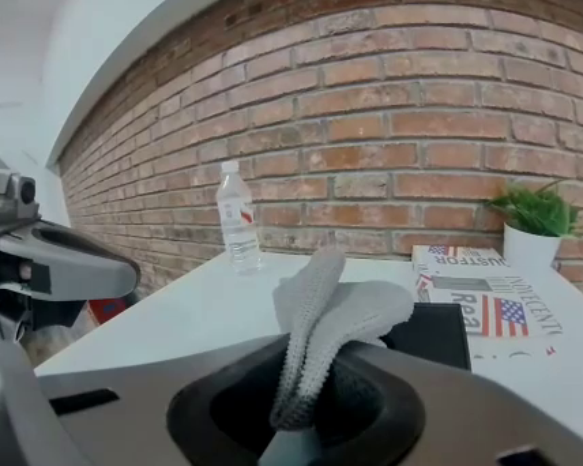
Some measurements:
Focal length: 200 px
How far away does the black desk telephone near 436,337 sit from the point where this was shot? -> 104 millimetres
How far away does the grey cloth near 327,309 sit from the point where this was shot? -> 97 millimetres
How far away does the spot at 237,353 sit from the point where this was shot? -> 75 millimetres
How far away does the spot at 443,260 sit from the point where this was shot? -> 305 millimetres
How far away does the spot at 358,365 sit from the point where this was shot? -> 65 millimetres
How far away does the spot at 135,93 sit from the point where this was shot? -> 599 millimetres
